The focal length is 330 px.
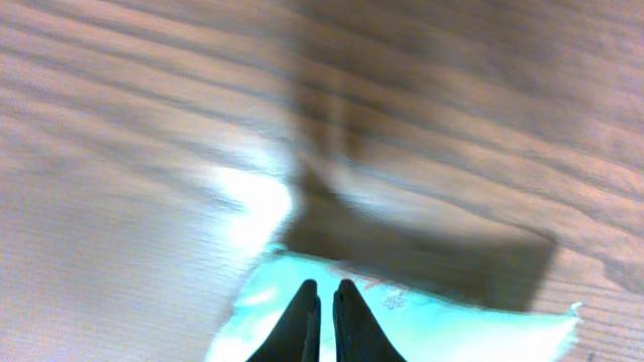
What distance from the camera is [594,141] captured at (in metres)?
0.113

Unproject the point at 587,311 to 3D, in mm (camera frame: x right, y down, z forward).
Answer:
(110, 54, 135)

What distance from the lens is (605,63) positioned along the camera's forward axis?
0.105 meters

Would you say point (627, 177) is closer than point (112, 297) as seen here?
Yes

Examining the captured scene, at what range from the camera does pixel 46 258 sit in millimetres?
147

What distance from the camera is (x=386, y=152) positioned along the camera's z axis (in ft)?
0.394

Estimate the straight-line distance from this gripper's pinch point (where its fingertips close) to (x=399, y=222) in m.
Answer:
0.049

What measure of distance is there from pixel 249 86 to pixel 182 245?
7.4 centimetres

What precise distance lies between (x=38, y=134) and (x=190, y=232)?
0.070 metres

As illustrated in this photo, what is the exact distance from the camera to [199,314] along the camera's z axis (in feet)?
0.496

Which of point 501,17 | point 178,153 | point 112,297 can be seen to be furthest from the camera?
point 112,297

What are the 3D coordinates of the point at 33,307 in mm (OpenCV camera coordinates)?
(-141, 61, 157)

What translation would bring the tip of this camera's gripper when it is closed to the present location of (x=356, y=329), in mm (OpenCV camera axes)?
(7, -5, -31)

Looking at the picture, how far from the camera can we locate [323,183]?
0.413 feet

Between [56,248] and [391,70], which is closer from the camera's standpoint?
[391,70]

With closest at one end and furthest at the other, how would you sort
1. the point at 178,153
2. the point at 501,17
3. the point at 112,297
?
the point at 501,17 → the point at 178,153 → the point at 112,297

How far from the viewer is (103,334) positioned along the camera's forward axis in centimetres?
16.0

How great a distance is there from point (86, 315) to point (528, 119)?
0.210 meters

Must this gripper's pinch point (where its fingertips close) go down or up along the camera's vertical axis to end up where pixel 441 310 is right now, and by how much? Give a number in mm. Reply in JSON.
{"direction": "down", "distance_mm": 20}

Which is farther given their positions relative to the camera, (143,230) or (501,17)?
(143,230)

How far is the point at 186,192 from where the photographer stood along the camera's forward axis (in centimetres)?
13.1

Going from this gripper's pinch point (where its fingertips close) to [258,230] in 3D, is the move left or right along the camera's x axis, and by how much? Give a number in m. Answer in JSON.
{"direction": "left", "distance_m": 0.026}

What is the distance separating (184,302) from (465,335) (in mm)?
125

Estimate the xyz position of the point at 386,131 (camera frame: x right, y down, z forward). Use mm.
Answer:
(22, -18, 118)

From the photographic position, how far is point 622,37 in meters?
0.102

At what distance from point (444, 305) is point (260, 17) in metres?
0.132

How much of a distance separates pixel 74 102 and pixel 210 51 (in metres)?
0.058
